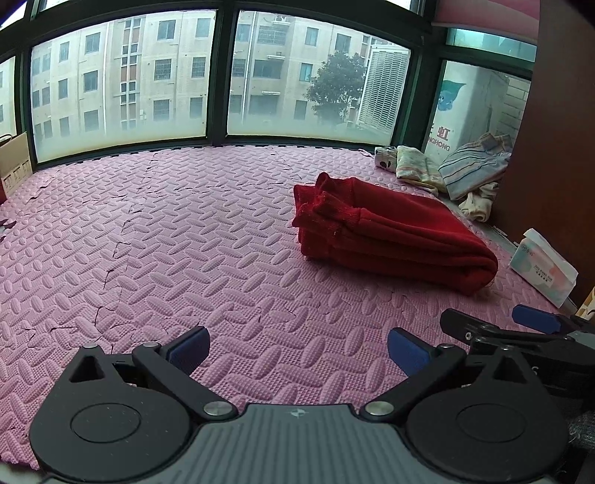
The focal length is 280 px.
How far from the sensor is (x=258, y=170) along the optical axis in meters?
0.527

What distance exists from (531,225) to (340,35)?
691 mm

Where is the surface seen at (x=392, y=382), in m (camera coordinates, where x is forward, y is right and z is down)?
(0.191, 0.072, 0.093)

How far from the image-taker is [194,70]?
548mm

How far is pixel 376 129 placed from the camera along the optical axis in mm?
821

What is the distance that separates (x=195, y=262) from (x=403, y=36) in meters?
0.858

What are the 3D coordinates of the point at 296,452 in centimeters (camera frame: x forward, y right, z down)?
(4.7, -0.1, 3.9)

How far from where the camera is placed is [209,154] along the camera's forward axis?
58.0 centimetres

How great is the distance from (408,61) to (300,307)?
89.5 centimetres

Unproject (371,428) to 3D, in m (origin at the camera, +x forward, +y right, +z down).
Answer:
(0.054, 0.017, 0.038)

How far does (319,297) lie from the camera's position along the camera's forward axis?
26.2 centimetres

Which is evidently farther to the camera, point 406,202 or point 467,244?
point 406,202

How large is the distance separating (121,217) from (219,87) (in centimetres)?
44.7

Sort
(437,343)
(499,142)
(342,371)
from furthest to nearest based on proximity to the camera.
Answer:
(499,142), (437,343), (342,371)

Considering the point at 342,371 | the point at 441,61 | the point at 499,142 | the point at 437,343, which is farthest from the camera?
the point at 441,61

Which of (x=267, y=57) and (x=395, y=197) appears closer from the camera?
(x=395, y=197)

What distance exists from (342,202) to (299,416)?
252 mm

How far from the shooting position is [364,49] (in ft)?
2.054

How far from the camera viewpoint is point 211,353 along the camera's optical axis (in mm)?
195

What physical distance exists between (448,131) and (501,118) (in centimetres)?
28.9

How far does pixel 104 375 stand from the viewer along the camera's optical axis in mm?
65

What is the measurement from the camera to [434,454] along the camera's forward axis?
0.041 metres

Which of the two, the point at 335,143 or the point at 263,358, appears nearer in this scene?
the point at 263,358
